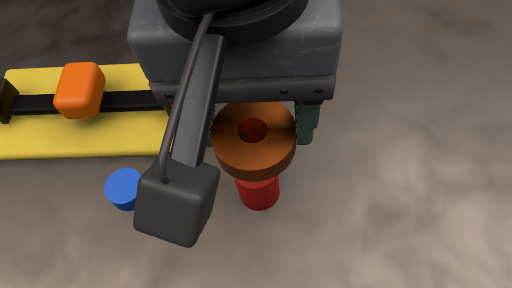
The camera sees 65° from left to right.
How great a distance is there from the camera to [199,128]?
15.0cm

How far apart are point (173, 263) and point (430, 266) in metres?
0.205

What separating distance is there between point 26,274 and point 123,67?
0.215 m

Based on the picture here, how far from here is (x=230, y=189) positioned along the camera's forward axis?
0.361 metres

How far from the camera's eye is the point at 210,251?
1.100ft

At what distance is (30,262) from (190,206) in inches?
11.06

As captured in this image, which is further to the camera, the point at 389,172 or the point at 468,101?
the point at 468,101

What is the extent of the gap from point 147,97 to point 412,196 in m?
0.258

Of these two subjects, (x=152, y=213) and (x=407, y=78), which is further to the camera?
(x=407, y=78)

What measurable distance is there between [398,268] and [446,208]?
0.220ft

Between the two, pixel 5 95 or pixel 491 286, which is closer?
pixel 491 286

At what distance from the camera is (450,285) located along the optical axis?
12.11 inches

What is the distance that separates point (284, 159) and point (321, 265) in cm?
11.2

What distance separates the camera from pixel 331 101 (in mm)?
397

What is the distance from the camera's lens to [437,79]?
399 millimetres

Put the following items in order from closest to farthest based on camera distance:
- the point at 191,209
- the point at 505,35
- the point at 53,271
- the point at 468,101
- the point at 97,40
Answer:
the point at 191,209 < the point at 53,271 < the point at 468,101 < the point at 505,35 < the point at 97,40

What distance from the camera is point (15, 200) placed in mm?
373

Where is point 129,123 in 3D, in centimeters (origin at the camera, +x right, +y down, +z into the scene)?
(-12.2, -2.0, 38.9)

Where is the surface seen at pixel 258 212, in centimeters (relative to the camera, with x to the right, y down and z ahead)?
(0.2, 5.9, 34.8)

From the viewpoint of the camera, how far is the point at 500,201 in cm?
33.5

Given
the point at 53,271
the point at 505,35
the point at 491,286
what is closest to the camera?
the point at 491,286

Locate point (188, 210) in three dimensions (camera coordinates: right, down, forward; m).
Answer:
(-0.023, 0.022, 0.135)

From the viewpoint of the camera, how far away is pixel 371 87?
0.401m
